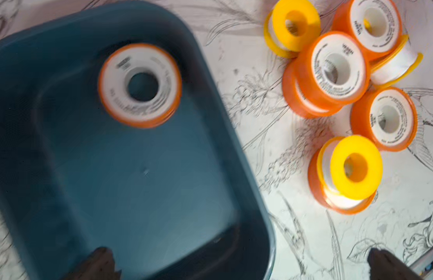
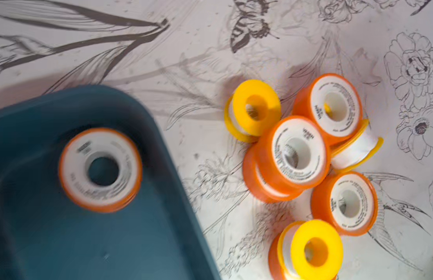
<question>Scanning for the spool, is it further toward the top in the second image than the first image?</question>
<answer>no</answer>
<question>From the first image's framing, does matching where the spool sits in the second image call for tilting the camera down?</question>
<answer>no</answer>
